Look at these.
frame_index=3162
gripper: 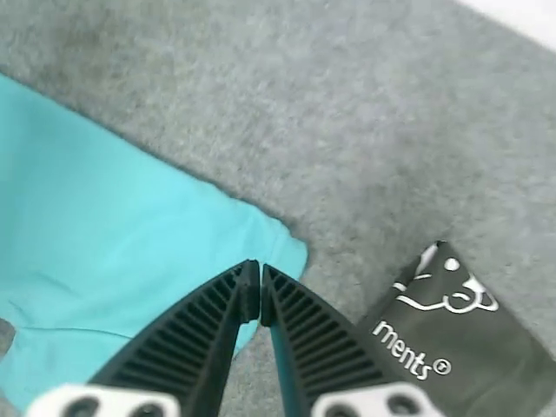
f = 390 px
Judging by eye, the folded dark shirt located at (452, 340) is 0.32m from the camera.
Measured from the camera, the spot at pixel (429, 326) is 0.31m away.
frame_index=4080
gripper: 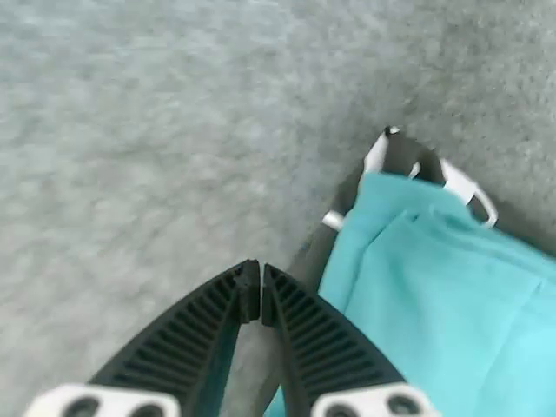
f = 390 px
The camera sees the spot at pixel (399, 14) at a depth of 0.19m.
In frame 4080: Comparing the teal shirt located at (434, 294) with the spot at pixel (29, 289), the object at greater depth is the spot at pixel (29, 289).
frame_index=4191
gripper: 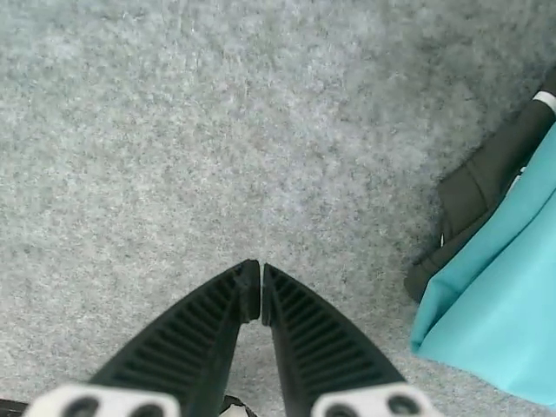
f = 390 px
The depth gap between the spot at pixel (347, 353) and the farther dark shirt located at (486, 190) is 0.10m.
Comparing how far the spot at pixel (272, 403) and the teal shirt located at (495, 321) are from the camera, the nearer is the teal shirt located at (495, 321).
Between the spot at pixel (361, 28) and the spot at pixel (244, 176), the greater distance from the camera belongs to the spot at pixel (244, 176).
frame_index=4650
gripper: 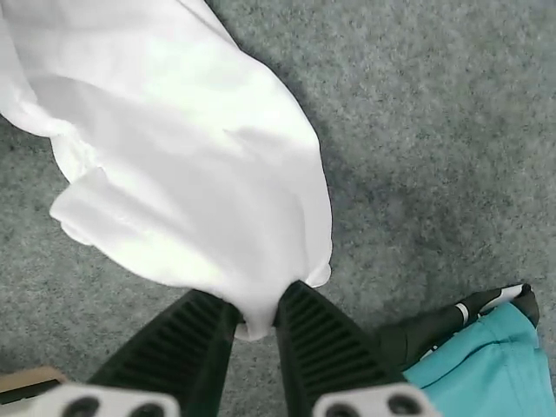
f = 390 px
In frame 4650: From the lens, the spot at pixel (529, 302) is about 0.28m away.
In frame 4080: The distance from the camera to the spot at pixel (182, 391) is 0.08m.
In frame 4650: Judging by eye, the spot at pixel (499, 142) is 0.27m from the camera.
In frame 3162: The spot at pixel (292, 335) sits 0.10m from the camera.
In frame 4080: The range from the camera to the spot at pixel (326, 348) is 0.09m.
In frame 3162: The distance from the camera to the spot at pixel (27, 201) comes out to 0.29m.
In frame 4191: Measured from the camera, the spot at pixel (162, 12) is 0.18m away.
